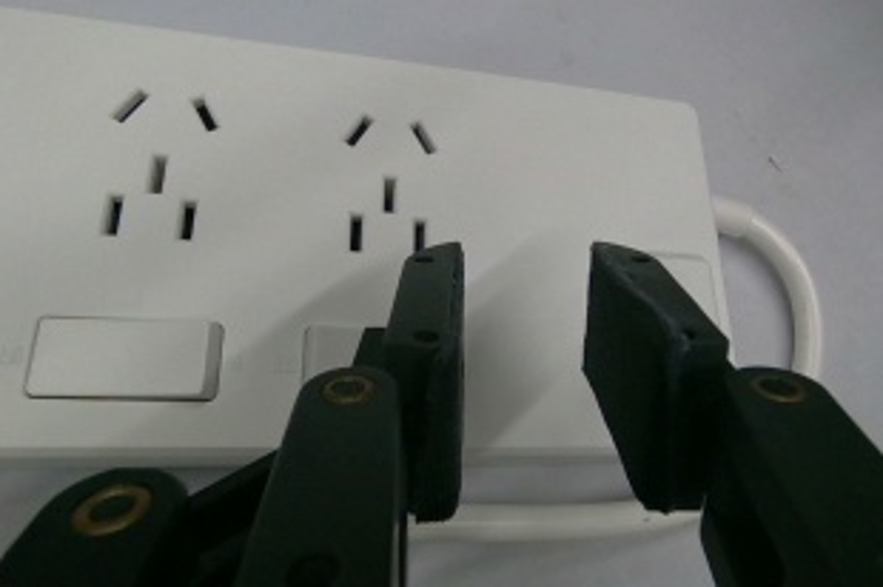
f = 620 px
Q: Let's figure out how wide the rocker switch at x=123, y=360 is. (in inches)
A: 0.5 inches.
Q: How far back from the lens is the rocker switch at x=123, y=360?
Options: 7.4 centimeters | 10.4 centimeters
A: 10.4 centimeters
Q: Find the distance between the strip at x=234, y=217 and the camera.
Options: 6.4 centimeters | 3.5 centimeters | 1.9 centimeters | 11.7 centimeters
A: 11.7 centimeters
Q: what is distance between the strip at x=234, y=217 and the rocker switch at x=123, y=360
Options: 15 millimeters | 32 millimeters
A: 32 millimeters
